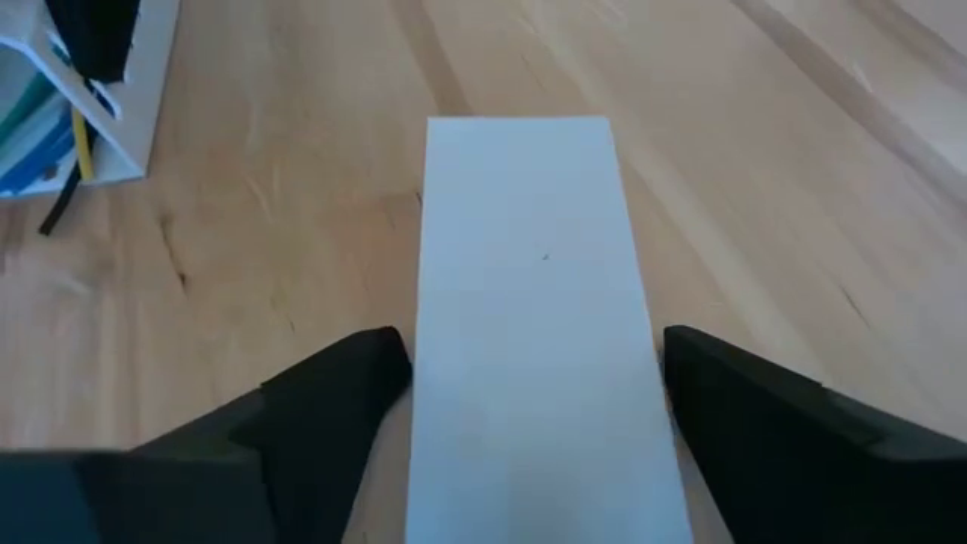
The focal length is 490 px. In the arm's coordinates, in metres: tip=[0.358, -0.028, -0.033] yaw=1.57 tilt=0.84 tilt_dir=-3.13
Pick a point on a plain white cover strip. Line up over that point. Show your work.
Plain white cover strip: pixel (546, 466)
Spot straight below the gripper: (529, 357)
Offset right in the picture ≈ 0.000 m
Offset up in the picture ≈ -0.024 m
Picture right, in the arm's axes = (cos(yaw), sin(yaw)) = (cos(1.57), sin(1.57)) = (0.001, 1.000)
Picture up, in the arm's axes = (-sin(yaw), cos(yaw)) = (-1.000, 0.001)
Move = offset right × picture right + offset up × picture up = 0.000 × (0.001, 1.000) + (-0.024) × (-1.000, 0.001) = (0.024, 0.000) m
New position = tip + move = (0.358, -0.028) + (0.024, 0.000) = (0.382, -0.028) m
Distance to move = √(0.024² + 0.000²) = 0.024 m
Lined up before the move (within 0.02 m)? 0.024 ≥ 0.02, so no
